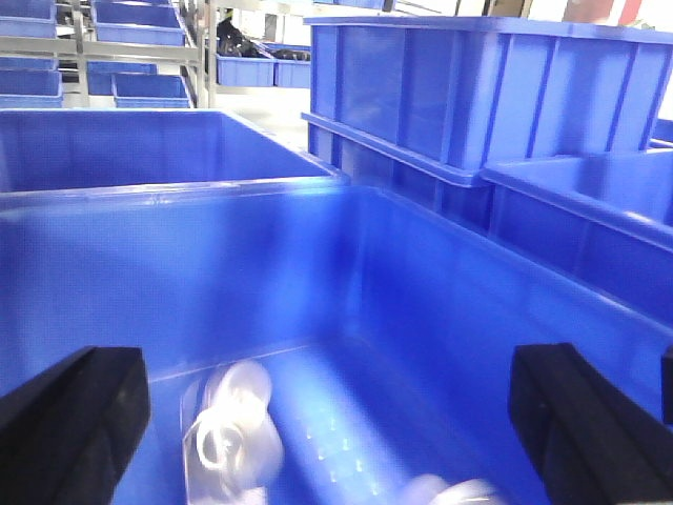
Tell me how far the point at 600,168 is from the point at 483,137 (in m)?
0.180

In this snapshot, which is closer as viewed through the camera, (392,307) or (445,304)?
(445,304)

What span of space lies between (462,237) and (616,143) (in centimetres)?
40.4

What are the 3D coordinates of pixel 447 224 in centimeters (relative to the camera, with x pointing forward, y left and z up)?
(40.1, -9.5, 0.3)

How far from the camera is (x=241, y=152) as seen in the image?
2.432ft

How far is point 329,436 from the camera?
39.2 cm

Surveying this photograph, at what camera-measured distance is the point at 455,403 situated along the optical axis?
0.405 meters

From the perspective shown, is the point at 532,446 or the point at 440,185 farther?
the point at 440,185

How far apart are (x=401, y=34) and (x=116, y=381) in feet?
1.951

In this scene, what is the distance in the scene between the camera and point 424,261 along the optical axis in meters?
0.427

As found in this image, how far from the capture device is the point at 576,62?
0.576 meters

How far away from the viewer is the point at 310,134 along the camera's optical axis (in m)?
0.898

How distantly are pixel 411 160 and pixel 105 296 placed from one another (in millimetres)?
377

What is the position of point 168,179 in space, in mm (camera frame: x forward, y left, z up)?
(822, 245, 78)

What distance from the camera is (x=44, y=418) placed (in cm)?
8.8

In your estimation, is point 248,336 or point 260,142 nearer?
point 248,336

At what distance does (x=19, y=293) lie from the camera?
1.209ft

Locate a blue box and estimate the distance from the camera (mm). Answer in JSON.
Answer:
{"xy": [442, 304], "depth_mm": 410}
